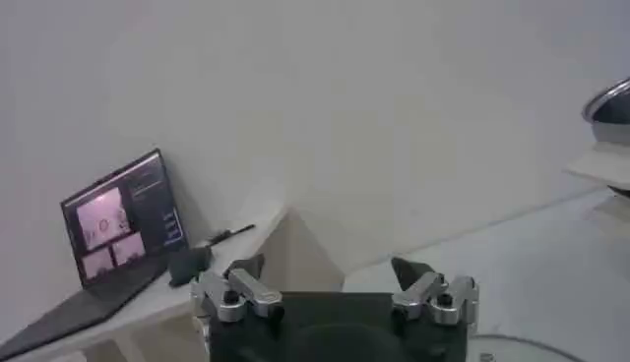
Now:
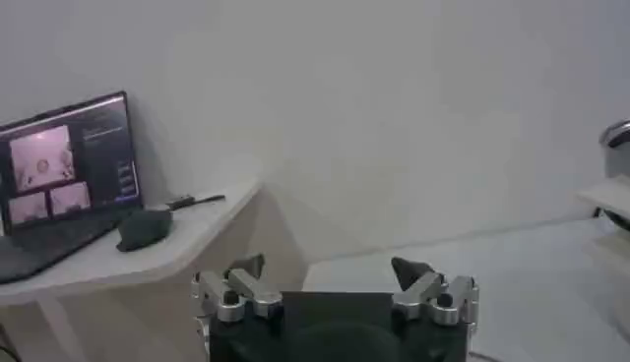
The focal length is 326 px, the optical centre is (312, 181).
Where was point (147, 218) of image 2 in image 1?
[190, 255]
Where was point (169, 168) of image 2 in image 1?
[206, 208]
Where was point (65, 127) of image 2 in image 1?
[116, 188]
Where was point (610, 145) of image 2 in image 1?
[594, 117]
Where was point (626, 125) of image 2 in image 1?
[610, 92]
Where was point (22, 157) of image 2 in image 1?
[87, 220]
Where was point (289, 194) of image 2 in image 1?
[315, 212]
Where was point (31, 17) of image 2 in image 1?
[79, 103]
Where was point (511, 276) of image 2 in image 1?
[539, 257]
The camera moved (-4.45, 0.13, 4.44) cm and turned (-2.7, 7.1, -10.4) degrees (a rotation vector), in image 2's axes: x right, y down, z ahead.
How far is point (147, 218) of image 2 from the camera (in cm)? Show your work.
Same point in image 1: (190, 255)
Lens distortion: small
Corrected for the turn = (190, 255) rotated by (2.7, -7.1, 10.4) degrees = (132, 215)
Disparity in x = 132 − 147 = -15 px
Pixels from centre = 132 − 312 = -180 px
Depth = (focal length × move right − pixels from centre × move ahead) / disparity = (326 × (-4.45) − (-180) × 4.44) / (-15) = (-1450.7 − (-799.2)) / (-15) = -651.5 / (-15) = 43.4 cm
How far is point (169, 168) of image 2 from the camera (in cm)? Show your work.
Same point in image 1: (206, 208)
Lens distortion: small
Corrected for the turn = (206, 208) rotated by (2.7, -7.1, 10.4) degrees = (158, 169)
Disparity in x = 158 − 169 = -11 px
Pixels from centre = 158 − 312 = -154 px
Depth = (focal length × move right − pixels from centre × move ahead) / disparity = (326 × (-4.45) − (-154) × 4.44) / (-11) = (-1450.7 − (-683.76)) / (-11) = -766.94 / (-11) = 69.7 cm
